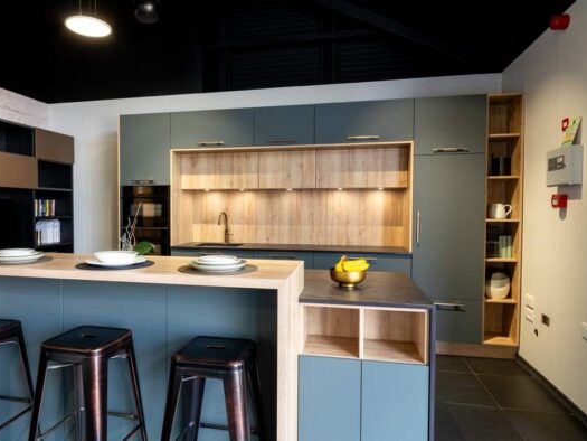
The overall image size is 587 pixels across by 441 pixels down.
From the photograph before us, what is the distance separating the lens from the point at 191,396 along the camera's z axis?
183 cm

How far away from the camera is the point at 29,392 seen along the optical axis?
203 cm

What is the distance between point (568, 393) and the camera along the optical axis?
2.86 m

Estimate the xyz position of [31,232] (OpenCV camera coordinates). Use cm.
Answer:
(-300, 13, 416)

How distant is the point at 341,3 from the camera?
4.18 metres

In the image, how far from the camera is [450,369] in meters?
3.45

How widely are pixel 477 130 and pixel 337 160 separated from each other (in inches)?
52.2

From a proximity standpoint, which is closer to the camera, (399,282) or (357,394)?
(357,394)

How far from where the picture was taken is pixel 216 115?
4.07m

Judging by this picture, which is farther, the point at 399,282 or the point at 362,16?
the point at 362,16

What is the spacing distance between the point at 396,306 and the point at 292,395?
627mm

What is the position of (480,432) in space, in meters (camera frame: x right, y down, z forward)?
(1.14, 1.31, 2.50)

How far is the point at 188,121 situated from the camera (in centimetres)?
411

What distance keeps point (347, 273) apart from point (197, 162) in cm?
297

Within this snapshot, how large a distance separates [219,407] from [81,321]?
2.91ft

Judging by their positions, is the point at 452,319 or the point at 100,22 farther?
the point at 452,319

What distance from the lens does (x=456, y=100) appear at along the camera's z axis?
3724 mm

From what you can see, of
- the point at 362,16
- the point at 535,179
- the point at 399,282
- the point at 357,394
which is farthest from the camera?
the point at 362,16

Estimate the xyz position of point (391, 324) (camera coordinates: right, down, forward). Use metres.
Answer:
(0.51, 0.54, 2.09)

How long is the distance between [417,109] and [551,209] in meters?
1.41

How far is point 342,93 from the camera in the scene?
14.3 ft

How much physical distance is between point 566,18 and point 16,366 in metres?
4.25

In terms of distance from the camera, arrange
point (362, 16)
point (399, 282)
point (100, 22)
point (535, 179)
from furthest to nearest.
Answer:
point (362, 16), point (535, 179), point (100, 22), point (399, 282)
